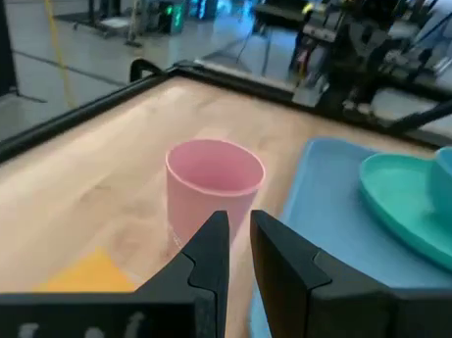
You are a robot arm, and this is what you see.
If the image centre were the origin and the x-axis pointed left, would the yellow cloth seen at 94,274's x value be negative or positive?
Positive.
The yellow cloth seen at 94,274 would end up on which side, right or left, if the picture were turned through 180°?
Right.
